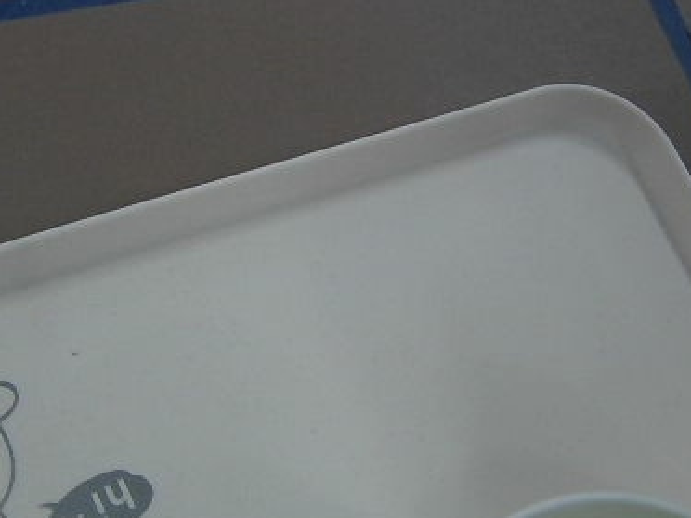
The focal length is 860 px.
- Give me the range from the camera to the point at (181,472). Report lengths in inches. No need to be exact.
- 10 inches
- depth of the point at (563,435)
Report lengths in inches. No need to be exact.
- 10 inches
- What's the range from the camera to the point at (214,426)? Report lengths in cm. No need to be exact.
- 25 centimetres
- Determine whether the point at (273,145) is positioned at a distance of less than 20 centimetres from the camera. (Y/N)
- N
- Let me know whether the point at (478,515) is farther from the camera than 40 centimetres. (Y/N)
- N
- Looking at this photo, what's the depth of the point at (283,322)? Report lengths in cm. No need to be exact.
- 26 centimetres
